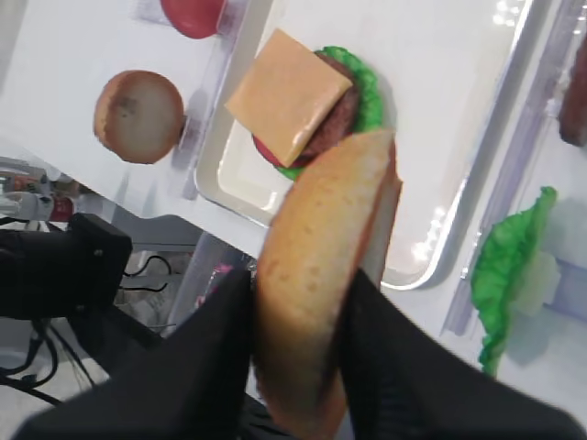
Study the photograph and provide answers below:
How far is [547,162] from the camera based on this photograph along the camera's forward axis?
0.319 metres

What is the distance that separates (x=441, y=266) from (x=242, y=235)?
7.71 inches

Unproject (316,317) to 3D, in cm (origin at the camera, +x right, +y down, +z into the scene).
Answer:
(0.5, 2.5, 9.8)

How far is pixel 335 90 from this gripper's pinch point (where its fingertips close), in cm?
25.4

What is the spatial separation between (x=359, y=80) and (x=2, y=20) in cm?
68.3

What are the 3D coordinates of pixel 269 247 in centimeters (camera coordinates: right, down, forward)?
(-0.7, 1.0, 10.9)

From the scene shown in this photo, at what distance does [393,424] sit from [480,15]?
362 millimetres

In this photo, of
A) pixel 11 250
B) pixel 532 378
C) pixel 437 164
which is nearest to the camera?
pixel 532 378

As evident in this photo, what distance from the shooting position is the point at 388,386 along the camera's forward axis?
69mm

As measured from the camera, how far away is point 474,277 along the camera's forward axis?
0.896 feet

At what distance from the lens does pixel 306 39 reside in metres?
0.433

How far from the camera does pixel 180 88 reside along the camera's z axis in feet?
1.701

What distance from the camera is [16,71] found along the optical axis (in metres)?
0.702

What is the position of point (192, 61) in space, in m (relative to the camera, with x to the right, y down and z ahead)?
(-0.119, -0.164, 0.514)

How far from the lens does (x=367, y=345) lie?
0.283 ft

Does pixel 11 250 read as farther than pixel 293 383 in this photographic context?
Yes

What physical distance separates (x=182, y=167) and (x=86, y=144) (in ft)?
0.605

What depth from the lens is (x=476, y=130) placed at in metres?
0.344

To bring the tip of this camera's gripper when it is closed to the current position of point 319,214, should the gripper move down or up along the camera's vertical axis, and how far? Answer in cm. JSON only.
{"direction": "up", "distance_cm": 2.3}

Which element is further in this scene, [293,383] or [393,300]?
[393,300]

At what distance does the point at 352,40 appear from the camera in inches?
16.01

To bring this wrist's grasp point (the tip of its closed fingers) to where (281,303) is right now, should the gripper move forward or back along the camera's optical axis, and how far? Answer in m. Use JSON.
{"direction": "back", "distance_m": 0.023}

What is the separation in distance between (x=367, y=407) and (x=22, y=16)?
33.20 inches

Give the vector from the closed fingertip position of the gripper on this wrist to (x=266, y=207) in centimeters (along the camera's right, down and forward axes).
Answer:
(-2.9, -2.3, 31.1)

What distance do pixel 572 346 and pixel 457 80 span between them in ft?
0.685

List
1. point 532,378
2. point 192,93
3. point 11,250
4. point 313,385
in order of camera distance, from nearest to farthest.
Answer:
point 313,385 → point 532,378 → point 11,250 → point 192,93

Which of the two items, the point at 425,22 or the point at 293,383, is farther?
the point at 425,22
